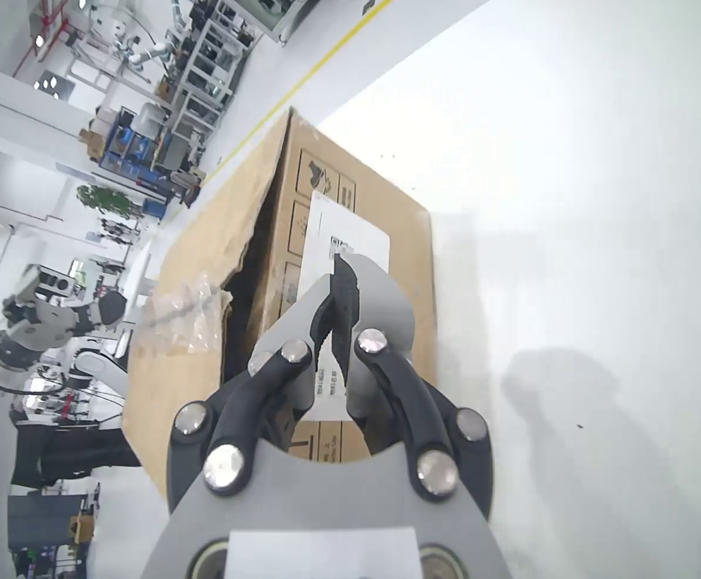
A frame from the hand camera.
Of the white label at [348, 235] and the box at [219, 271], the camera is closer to the box.
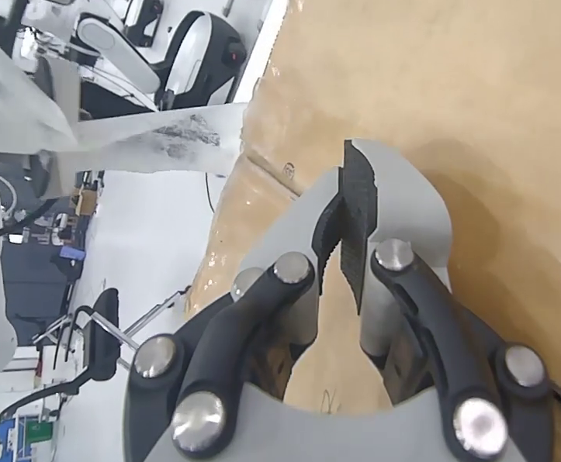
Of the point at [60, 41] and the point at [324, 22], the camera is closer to the point at [324, 22].
